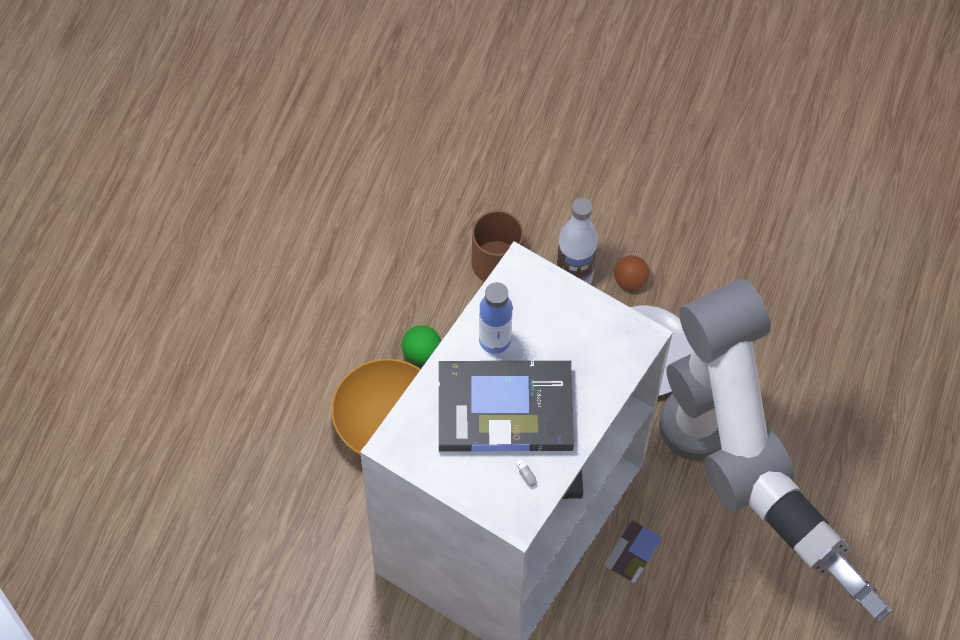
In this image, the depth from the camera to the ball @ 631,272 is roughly 3.13 m.
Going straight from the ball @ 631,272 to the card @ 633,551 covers 0.45 m.
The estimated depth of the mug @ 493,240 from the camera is 3.20 m.
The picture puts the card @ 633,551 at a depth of 2.97 m.
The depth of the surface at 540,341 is 2.61 m.
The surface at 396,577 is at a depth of 2.91 m.
